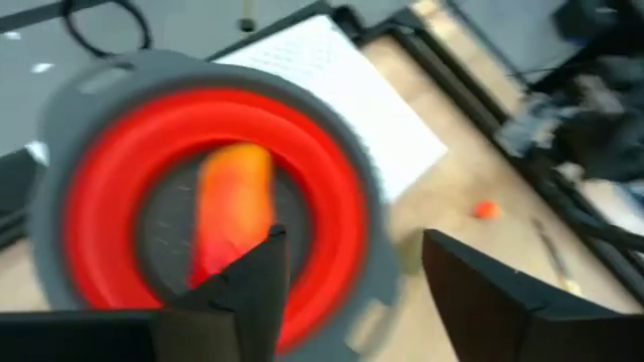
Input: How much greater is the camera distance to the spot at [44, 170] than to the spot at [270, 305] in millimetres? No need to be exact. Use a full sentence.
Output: Relative to the camera, the spot at [44, 170] is deeper than the spot at [270, 305] by 89 millimetres.
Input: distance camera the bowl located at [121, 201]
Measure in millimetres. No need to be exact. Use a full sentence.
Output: From where the picture was taken, the bowl located at [121, 201] is about 212 millimetres away.
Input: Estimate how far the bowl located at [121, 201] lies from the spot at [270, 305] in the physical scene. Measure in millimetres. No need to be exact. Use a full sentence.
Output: The Euclidean distance from the spot at [270, 305] to the bowl located at [121, 201] measures 179 millimetres.
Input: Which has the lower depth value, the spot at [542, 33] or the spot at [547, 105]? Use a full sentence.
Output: Of the spot at [542, 33] and the spot at [547, 105], the camera is closer to the spot at [547, 105].
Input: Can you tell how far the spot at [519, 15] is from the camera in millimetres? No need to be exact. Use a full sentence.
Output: The camera's distance to the spot at [519, 15] comes out to 2367 millimetres.
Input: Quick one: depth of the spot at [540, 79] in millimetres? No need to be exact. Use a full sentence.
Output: The spot at [540, 79] sits 761 millimetres from the camera.
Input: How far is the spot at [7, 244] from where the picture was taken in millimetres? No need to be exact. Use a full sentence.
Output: Judging by eye, the spot at [7, 244] is 323 millimetres from the camera.
